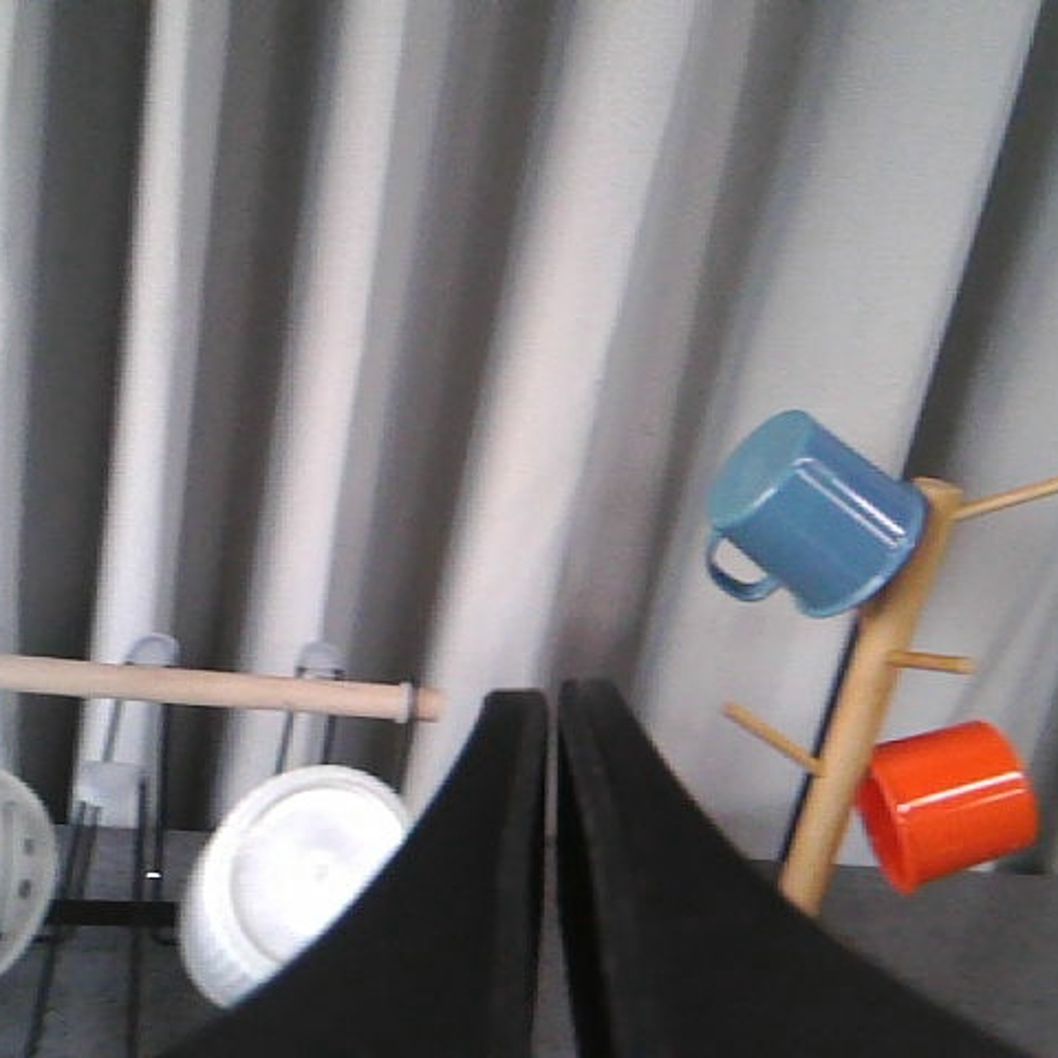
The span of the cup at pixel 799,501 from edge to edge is 3.6 inches.
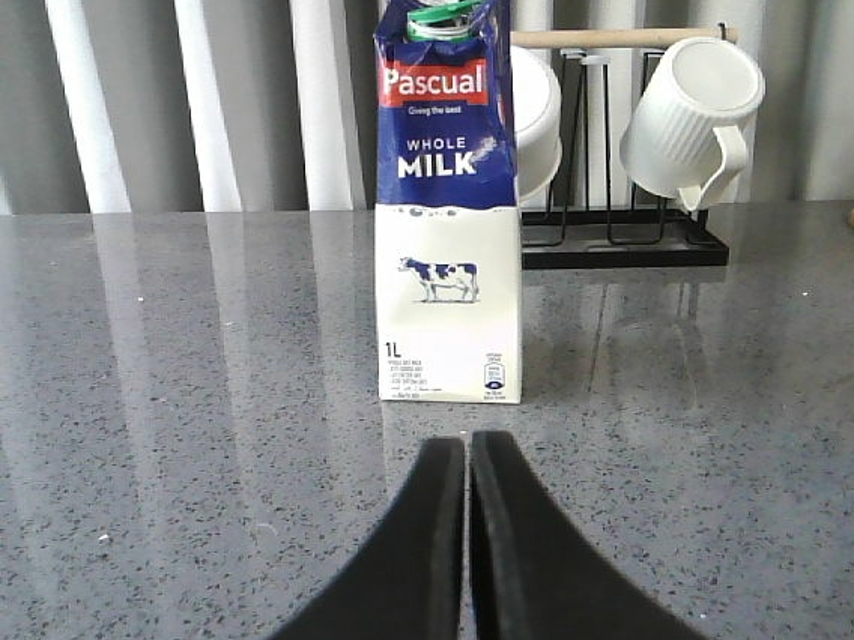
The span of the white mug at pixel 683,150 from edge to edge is 3.3 inches.
